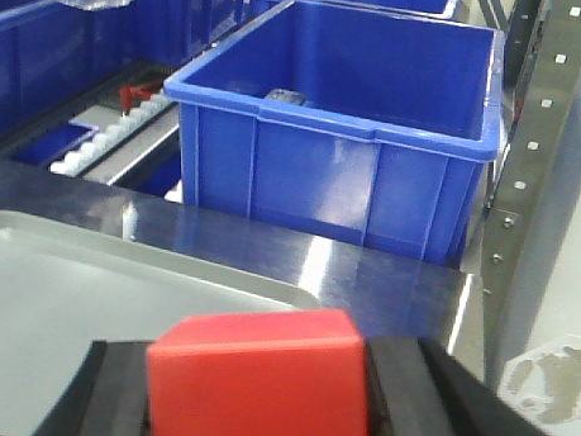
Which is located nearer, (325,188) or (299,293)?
(299,293)

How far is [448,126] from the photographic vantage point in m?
1.079

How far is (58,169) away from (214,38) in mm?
625

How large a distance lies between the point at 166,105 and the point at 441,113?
47.4 cm

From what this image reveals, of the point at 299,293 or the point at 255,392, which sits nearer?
the point at 255,392

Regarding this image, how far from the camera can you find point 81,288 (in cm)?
55.9

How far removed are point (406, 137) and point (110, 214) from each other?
12.95 inches

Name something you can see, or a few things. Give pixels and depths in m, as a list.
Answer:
- red block (261, 426): 0.095 m
- tray (22, 312): 0.520 m
- blue bin (337, 121): 0.657 m

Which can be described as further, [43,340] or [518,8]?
[518,8]

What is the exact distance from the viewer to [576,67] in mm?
722

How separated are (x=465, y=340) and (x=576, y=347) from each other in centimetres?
39.4

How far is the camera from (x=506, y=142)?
2.920ft

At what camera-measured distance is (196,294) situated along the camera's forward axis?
0.570 meters

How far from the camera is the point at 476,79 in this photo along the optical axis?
104.1 centimetres

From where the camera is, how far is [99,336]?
498 millimetres

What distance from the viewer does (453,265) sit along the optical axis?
72.4 centimetres

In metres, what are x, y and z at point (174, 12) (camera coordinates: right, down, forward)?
(-0.219, -0.388, 1.168)

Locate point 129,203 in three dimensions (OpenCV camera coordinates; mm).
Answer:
(-185, -17, 710)
